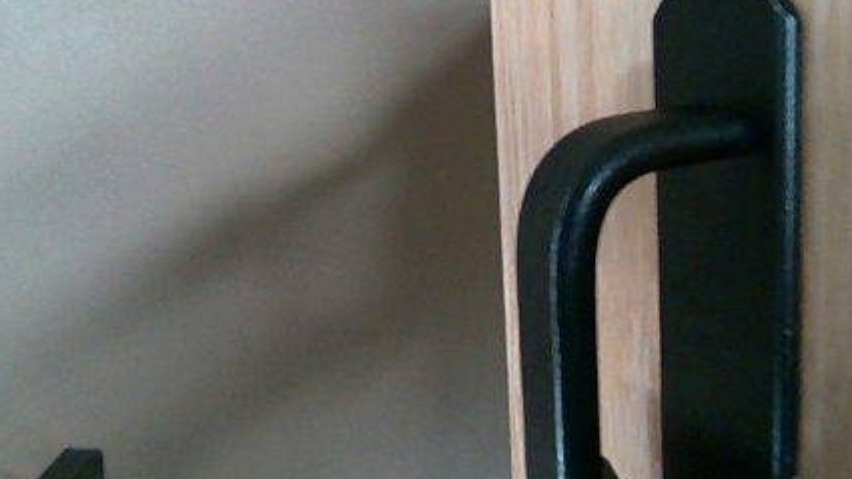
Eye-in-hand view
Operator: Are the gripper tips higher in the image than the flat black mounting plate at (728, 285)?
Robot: no
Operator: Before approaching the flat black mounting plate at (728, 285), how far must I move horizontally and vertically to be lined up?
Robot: right by 6.6cm, up by 4.2cm
